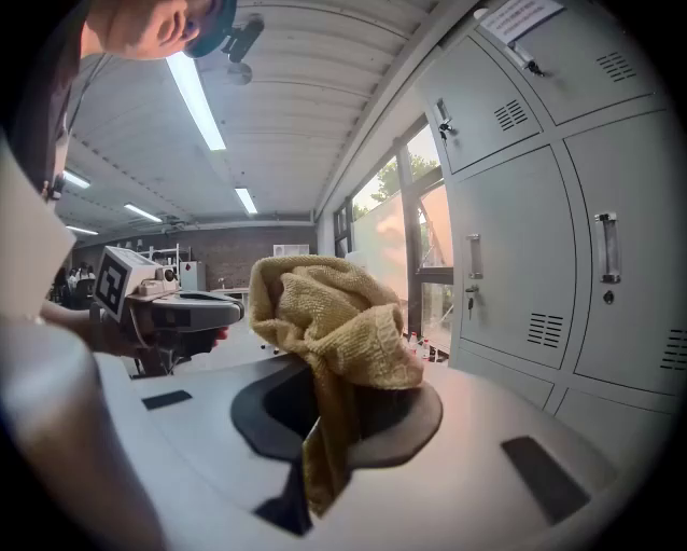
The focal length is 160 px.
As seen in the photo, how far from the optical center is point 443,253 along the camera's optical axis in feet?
4.204

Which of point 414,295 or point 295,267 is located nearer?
point 295,267

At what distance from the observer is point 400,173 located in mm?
1469

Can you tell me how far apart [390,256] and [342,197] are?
6.195 ft

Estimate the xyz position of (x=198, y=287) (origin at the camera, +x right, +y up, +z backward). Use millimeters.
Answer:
(-3598, -325, -3245)

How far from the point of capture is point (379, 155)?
176.8cm

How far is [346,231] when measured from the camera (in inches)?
128.15

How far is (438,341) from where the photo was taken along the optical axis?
54.24 inches

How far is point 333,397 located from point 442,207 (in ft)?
5.125

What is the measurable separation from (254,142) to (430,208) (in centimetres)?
228.7

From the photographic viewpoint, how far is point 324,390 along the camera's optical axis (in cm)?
8.0

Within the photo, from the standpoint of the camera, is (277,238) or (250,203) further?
(277,238)

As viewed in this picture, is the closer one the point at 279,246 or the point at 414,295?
the point at 414,295

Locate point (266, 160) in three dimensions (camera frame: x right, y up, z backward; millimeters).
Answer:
(-1168, 1739, -1998)

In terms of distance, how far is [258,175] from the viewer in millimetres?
2349

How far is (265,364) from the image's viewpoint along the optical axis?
72mm

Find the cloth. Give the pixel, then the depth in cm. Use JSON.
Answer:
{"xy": [331, 333], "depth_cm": 8.2}

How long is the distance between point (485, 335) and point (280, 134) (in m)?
2.544
